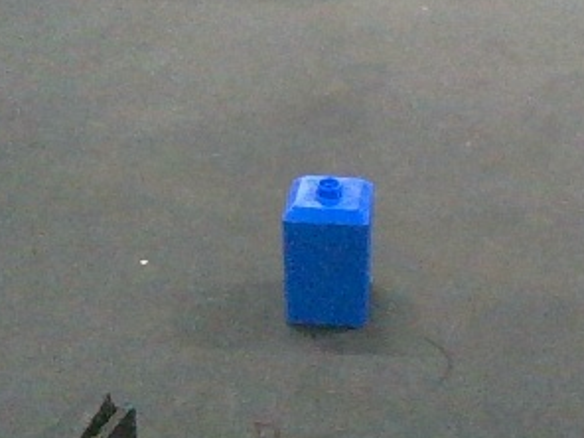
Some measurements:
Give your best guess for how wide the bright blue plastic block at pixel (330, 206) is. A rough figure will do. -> 4cm
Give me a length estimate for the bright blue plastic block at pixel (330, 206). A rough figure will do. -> 8cm
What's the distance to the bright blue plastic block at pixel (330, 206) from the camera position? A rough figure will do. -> 41cm
